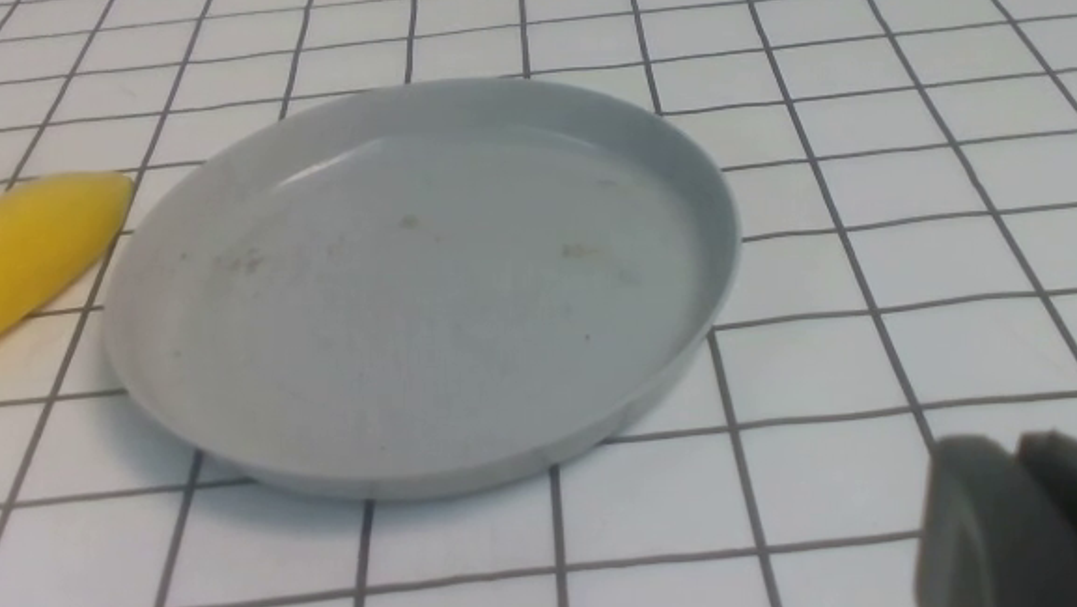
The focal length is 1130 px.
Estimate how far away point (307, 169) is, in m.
0.406
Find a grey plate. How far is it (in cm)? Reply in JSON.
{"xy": [420, 292], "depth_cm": 35.5}
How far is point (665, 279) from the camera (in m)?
0.350
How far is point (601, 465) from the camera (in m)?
0.302
